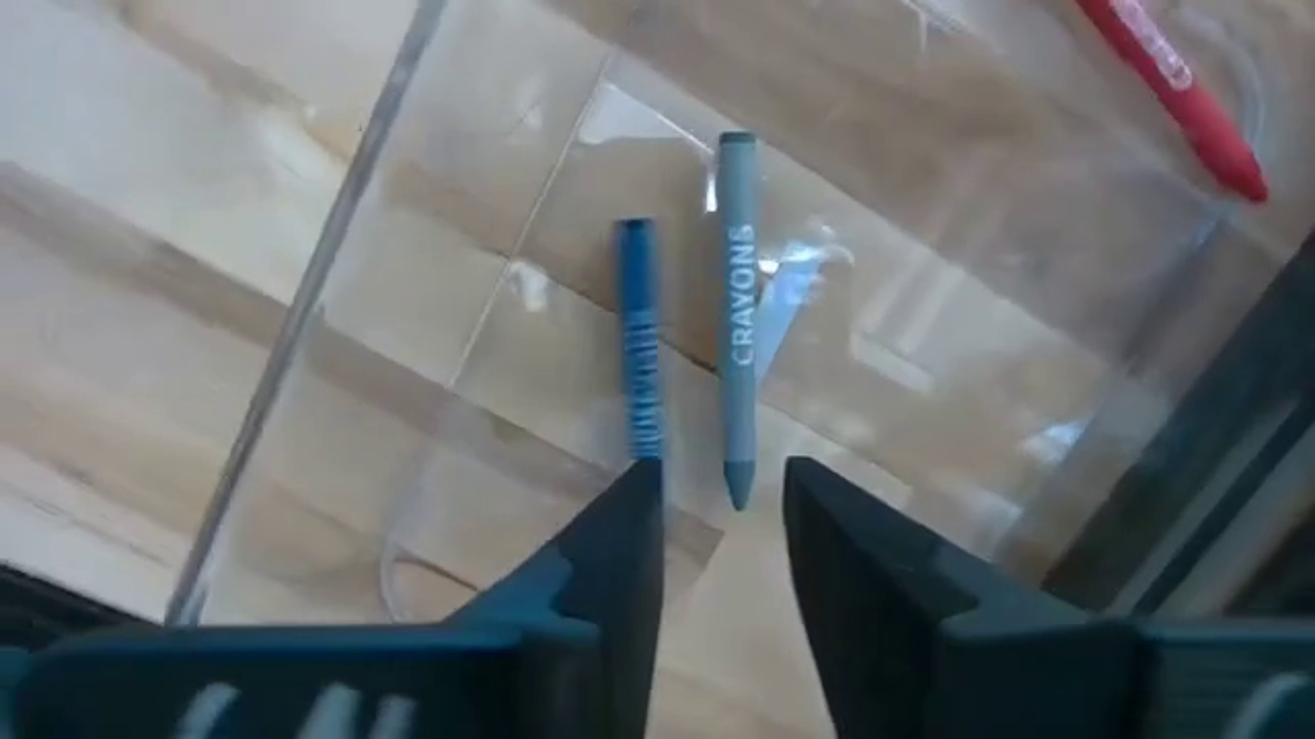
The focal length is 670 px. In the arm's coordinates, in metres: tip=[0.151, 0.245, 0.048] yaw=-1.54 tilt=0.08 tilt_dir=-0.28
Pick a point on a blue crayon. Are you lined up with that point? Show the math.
Blue crayon: pixel (642, 337)
Going straight down, the gripper lands at: (707, 379)
Gap right in the picture ≈ -0.016 m
Gap up in the picture ≈ 0.012 m
Picture right, in the arm's axes = (cos(yaw), sin(yaw)) = (cos(-1.54), sin(-1.54)) = (0.031, -1.000)
Picture up, in the arm's axes = (-sin(yaw), cos(yaw)) = (1.000, 0.031)
Move = gap right × picture right + gap up × picture up = -0.016 × (0.031, -1.000) + 0.012 × (1.000, 0.031) = (0.012, 0.016) m
Goal = tip + move = (0.151, 0.245) + (0.012, 0.016) = (0.163, 0.261) m
Length of the move = √(0.012² + 0.016²) = 0.02000 m
Lined up (within 0.02 m)? 0.02000 ≥ 0.02, so no
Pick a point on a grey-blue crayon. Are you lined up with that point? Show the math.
Grey-blue crayon: pixel (734, 308)
Going straight down, the gripper lands at: (707, 379)
Gap right in the picture ≈ 0.006 m
Gap up in the picture ≈ 0.019 m
Picture right, in the arm's axes = (cos(yaw), sin(yaw)) = (cos(-1.54), sin(-1.54)) = (0.031, -1.000)
Picture up, in the arm's axes = (-sin(yaw), cos(yaw)) = (1.000, 0.031)
Move = gap right × picture right + gap up × picture up = 0.006 × (0.031, -1.000) + 0.019 × (1.000, 0.031) = (0.019, -0.005) m
Goal = tip + move = (0.151, 0.245) + (0.019, -0.005) = (0.170, 0.240) m
Length of the move = √(0.019² + (-0.005)²) = 0.01965 m
Lined up (within 0.02 m)? 0.01965 < 0.02, so yes
